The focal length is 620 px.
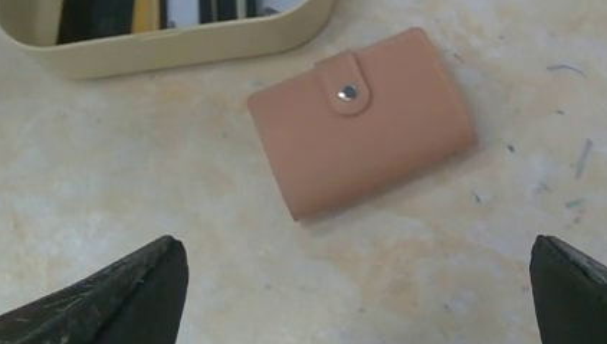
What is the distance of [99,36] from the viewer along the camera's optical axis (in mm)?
375

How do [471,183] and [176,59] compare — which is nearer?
[471,183]

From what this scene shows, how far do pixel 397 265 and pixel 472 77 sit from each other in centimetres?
11.6

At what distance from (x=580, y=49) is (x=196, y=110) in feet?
0.738

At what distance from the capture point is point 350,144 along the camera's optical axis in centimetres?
32.0

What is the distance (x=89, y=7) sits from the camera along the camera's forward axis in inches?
15.20

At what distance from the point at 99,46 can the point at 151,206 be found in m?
0.090

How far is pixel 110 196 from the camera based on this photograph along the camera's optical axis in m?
0.361

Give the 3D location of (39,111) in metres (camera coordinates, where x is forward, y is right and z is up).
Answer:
(0.386, -0.155, 0.036)

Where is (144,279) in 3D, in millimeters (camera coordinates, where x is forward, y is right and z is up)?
(125, -30, -21)

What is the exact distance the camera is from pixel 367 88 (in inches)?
12.83

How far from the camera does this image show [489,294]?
309 mm

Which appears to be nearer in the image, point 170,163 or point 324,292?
point 324,292

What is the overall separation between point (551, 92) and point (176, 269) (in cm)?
26.4

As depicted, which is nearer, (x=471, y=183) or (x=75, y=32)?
(x=471, y=183)

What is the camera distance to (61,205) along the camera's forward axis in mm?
365

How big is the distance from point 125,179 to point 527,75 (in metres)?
0.235

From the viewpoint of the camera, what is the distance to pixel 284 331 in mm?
322

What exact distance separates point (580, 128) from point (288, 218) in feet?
0.550

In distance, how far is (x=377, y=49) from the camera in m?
0.335

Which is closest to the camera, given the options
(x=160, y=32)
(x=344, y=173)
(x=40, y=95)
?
(x=344, y=173)

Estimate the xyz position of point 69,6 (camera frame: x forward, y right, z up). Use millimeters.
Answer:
(393, -140, 101)

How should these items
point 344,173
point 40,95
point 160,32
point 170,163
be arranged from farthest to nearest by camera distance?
point 40,95
point 170,163
point 160,32
point 344,173
